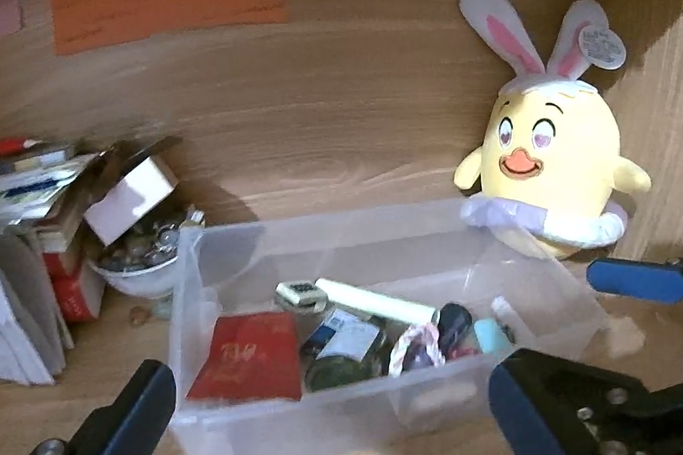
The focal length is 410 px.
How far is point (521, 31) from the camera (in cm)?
33.0
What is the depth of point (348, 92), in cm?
37.0
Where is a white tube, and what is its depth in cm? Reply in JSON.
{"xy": [380, 300], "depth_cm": 29.3}
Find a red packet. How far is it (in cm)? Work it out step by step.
Position in the image: (252, 357)
Edges: (206, 359), (299, 355)
Size in the image = sqrt((299 - 206)^2 + (359 - 355)^2) = 93 px
Physical size ≈ 5.4 cm
Depth = focal length * physical size / size in the image = 410 * 5.4 / 93 = 23.8 cm
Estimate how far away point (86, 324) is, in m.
0.312
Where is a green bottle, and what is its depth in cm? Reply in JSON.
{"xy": [340, 364], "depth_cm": 22.0}
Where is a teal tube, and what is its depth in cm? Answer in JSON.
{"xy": [491, 337], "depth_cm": 28.8}
